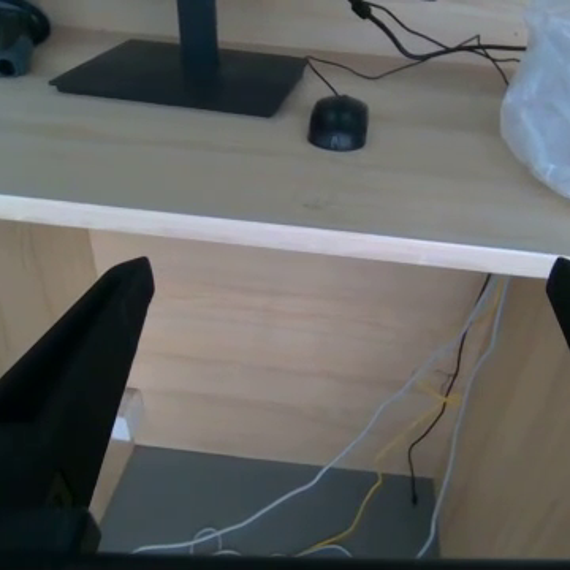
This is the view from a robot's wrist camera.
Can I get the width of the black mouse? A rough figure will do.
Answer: ~5 centimetres
